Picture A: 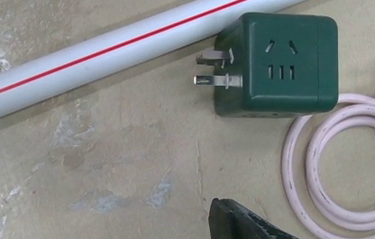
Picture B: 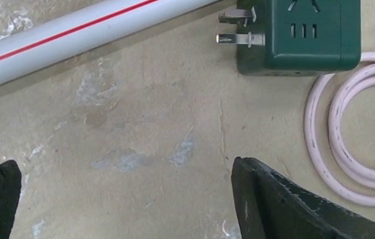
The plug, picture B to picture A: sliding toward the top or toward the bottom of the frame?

Toward the bottom.

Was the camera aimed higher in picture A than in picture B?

Yes.

